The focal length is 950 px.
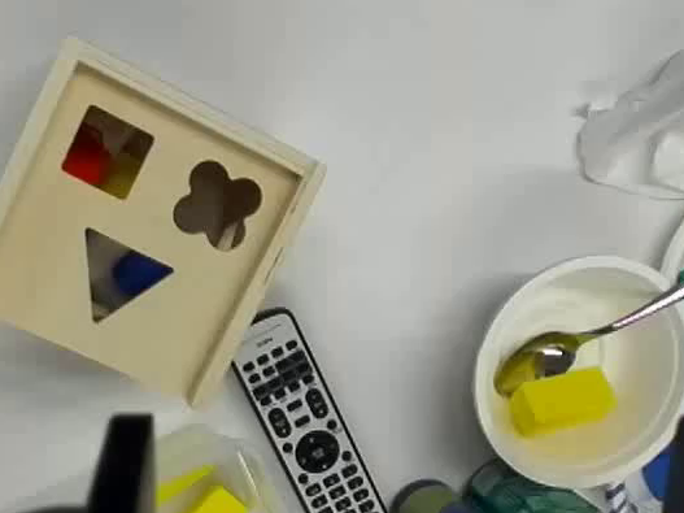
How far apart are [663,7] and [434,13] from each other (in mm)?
156

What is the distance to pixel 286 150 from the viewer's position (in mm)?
514

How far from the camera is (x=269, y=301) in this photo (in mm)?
619

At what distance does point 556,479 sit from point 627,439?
66 millimetres

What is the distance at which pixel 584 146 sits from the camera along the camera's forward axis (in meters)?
0.659

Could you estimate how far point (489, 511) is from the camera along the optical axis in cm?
63.4

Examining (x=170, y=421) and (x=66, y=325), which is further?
(x=170, y=421)

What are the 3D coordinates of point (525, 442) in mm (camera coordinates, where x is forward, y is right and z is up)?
(648, 121, -125)

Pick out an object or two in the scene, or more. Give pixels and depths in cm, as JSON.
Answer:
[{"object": "spoon", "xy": [626, 320], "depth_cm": 64.2}, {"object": "white bowl", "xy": [652, 383], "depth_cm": 65.8}, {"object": "yellow block", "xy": [561, 400], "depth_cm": 64.7}]

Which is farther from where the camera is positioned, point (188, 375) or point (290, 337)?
point (290, 337)

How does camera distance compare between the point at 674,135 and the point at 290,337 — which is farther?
the point at 674,135

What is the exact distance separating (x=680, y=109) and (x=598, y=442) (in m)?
0.222

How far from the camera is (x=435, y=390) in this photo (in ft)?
2.164

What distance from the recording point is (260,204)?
0.527 meters

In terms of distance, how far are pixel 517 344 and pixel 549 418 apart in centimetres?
5.5

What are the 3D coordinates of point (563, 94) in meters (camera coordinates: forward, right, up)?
(0.653, 0.141, 0.104)

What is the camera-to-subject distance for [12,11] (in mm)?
554

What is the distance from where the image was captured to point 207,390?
500mm
